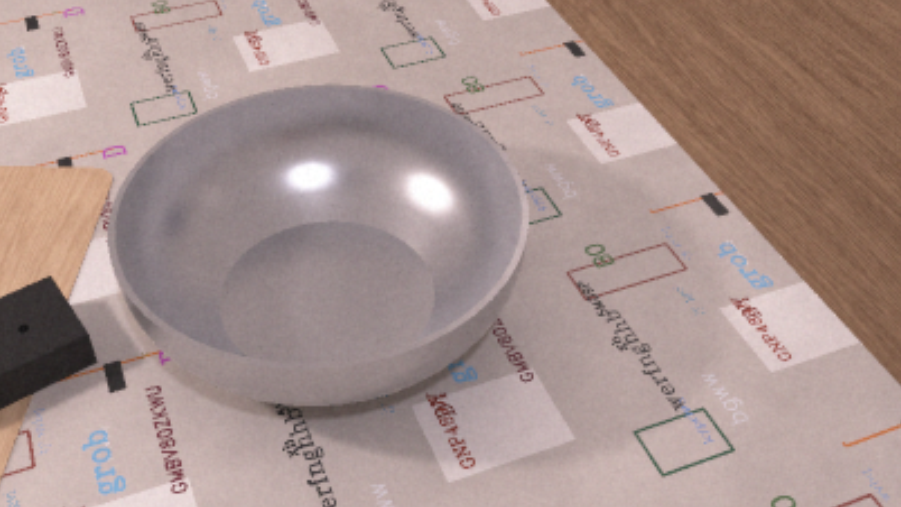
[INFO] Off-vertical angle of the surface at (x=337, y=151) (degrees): 36°
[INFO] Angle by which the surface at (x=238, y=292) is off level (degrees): 0°
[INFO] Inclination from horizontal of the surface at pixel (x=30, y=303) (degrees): 0°
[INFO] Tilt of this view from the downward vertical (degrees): 46°
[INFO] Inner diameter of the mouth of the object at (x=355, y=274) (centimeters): 18.0 cm
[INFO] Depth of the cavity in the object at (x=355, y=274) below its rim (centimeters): 5.7 cm
